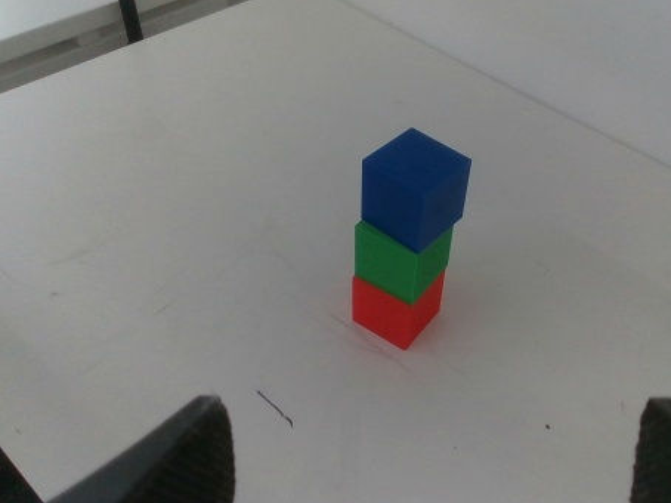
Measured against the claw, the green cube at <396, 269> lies left.
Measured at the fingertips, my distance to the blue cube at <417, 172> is 31cm.
